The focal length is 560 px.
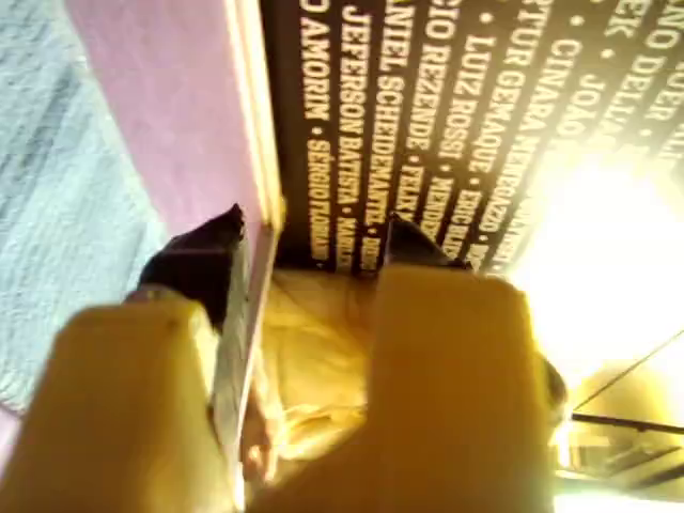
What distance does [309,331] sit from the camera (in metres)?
1.06

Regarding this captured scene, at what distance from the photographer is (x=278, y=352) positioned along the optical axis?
1.06 m

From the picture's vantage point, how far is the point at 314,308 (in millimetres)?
1048

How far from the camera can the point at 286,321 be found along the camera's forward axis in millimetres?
1058

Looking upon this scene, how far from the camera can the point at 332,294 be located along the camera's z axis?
1.05 m
